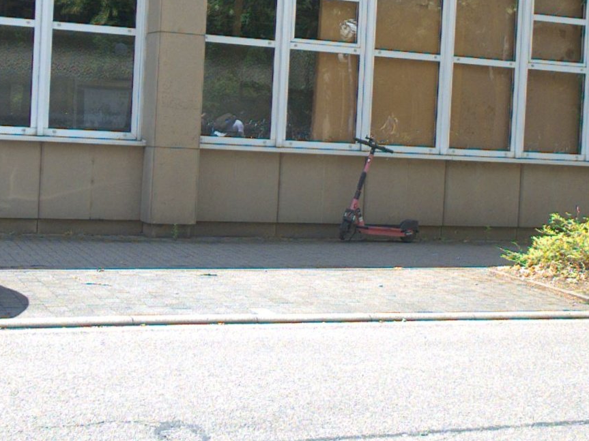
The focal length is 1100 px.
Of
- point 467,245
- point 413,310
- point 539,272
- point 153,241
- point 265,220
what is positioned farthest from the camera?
point 467,245

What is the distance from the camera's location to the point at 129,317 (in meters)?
8.36

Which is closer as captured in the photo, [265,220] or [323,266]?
[323,266]

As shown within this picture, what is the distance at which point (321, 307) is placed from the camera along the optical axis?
30.9 feet

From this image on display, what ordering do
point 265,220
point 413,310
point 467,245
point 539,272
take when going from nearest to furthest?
point 413,310
point 539,272
point 265,220
point 467,245

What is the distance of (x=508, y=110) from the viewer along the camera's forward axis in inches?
587

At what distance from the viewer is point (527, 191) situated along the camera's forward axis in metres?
14.9

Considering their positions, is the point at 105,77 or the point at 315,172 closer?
the point at 315,172

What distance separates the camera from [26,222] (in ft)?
39.9

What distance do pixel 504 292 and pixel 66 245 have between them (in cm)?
457

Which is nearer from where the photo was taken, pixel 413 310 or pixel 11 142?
pixel 413 310

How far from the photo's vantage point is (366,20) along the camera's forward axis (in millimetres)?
13807

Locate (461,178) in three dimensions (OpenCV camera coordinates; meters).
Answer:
(2.16, -0.52, 14.45)

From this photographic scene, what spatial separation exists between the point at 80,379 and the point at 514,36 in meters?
9.98

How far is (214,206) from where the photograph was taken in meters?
13.0

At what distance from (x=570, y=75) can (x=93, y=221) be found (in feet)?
23.1

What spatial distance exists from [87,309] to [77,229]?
3878 mm

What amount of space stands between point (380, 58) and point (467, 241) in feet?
8.45

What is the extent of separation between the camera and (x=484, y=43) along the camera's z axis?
48.1 feet

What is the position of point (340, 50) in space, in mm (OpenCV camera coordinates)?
(583, -2028, 13702)

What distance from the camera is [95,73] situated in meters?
12.4

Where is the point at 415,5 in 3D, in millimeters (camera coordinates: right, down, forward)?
(1572, -2652, 14169)

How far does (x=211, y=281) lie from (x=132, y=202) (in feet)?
9.29
